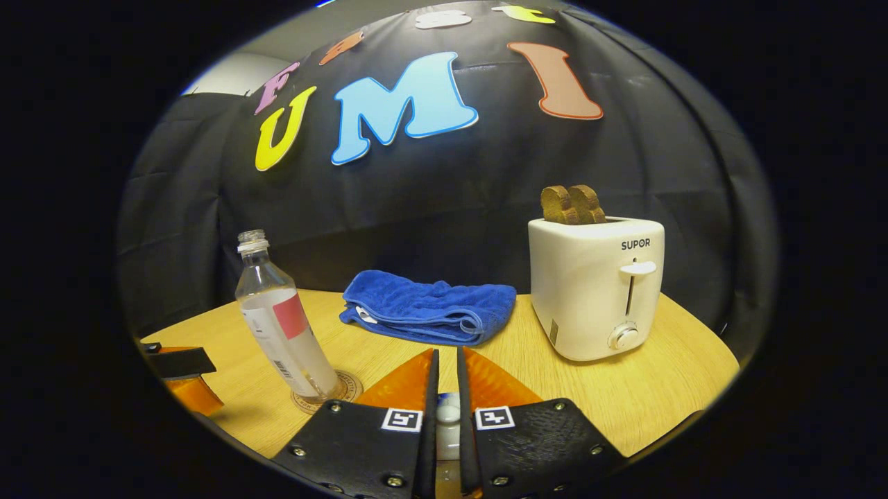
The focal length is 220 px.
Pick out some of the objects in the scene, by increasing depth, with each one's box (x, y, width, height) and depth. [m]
- clear plastic bottle: [235, 230, 108, 173]; 0.127 m
- white toaster: [528, 216, 137, 145]; 0.155 m
- round brown coaster: [291, 370, 72, 44]; 0.178 m
- brown toast slice: [568, 184, 38, 41]; 0.225 m
- brown toast slice: [540, 185, 41, 40]; 0.240 m
- colorful letter cutout: [331, 52, 148, 113]; 0.356 m
- blue towel: [340, 270, 176, 76]; 0.391 m

